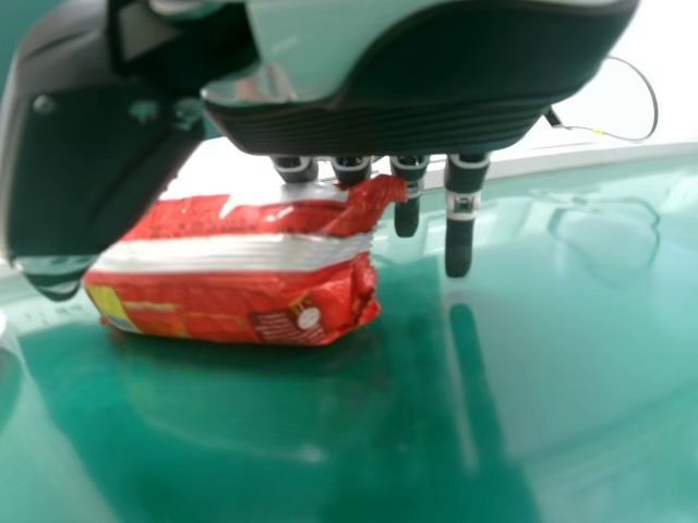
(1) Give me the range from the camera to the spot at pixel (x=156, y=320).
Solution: 15.1 cm
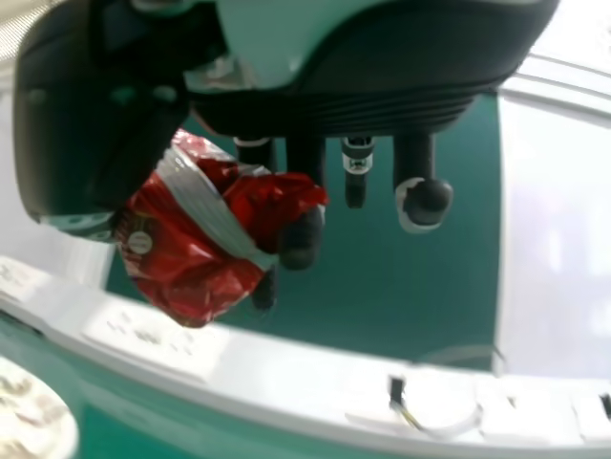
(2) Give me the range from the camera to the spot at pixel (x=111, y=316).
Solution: 45.7 cm
